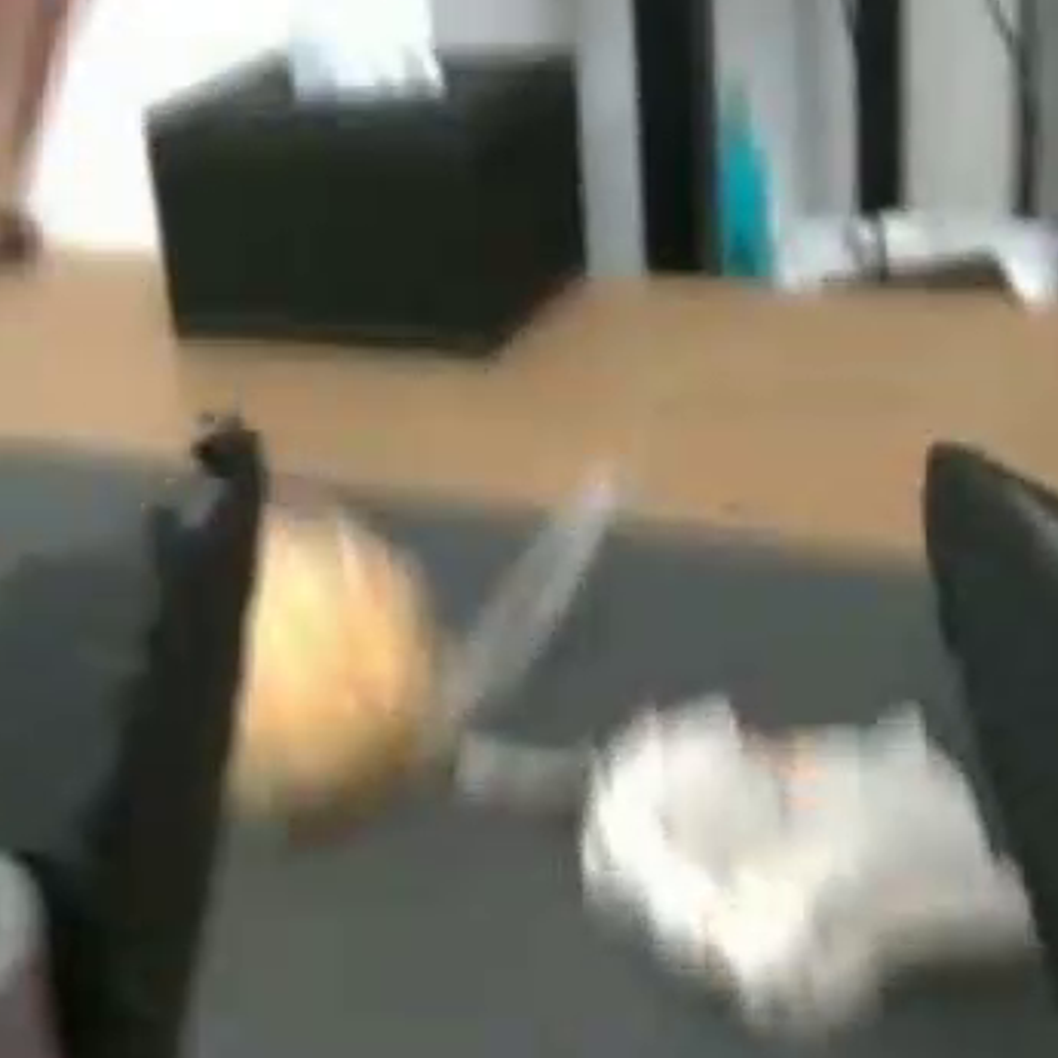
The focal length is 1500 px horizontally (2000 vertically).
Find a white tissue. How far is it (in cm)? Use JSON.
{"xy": [795, 869], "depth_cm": 36.1}
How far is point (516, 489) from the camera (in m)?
0.62
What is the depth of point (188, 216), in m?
0.80
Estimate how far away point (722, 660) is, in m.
0.49
